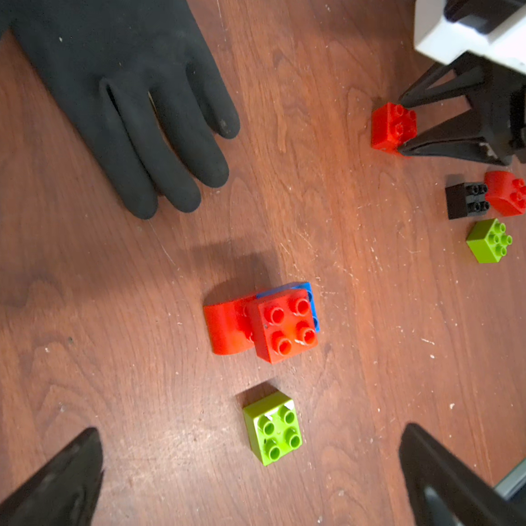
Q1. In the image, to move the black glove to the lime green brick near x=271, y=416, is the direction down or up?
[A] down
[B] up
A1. A

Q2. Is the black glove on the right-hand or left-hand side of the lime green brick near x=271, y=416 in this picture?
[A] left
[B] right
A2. A

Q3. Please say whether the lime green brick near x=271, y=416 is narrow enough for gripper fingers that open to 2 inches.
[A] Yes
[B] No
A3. A

